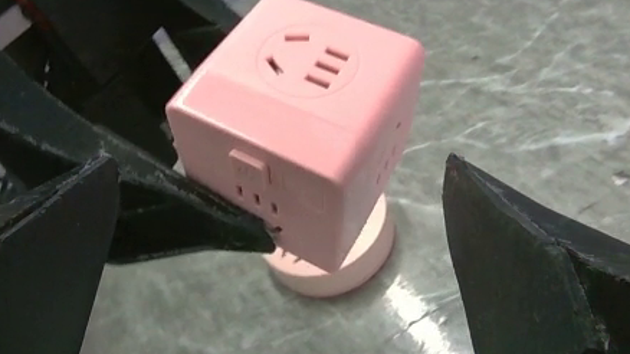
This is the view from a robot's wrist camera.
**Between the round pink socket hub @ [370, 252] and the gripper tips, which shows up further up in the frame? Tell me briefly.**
The gripper tips are further up in the frame.

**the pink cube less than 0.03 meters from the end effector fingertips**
yes

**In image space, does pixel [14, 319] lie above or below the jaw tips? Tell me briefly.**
Pixel [14, 319] appears below the jaw tips in the photo.

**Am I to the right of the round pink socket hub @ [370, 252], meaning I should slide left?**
no

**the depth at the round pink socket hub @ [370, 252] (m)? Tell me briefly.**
0.384 meters.

